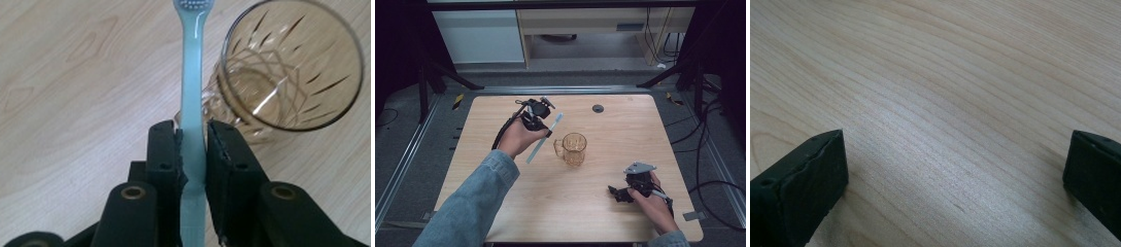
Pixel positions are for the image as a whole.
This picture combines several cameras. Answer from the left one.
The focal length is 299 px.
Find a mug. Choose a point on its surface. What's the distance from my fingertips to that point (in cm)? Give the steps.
Where the fingertips would meet: at (186, 148), depth ~ 11.4 cm
Mug: at (287, 68), depth ~ 23.7 cm
Ahead = object depth - fingertip depth = 23.7 - 11.4 = 12.3 cm
Right of the fingertips ~ 9.1 cm
Down from the fingertips ~ -5.6 cm
Straight-line distance = sqrt(ahead**2 + right**2 + down**2) = sqrt(12.3**2 + 9.1**2 + (-5.6)**2) = 16.3 cm
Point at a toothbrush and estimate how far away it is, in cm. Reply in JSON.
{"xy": [192, 68], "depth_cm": 10.5}
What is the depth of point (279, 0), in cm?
16.6
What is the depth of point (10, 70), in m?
0.266
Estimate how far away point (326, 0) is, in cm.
27.7
